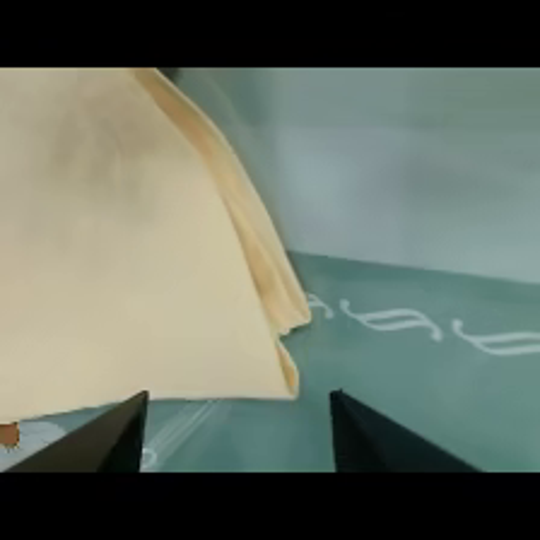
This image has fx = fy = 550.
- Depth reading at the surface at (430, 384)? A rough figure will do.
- About 0.19 metres.
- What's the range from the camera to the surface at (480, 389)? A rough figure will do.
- About 0.19 metres.
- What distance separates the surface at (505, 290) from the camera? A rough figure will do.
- About 0.17 metres.
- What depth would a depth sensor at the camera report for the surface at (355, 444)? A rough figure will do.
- About 0.17 metres.
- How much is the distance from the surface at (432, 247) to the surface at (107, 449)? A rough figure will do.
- About 0.11 metres.
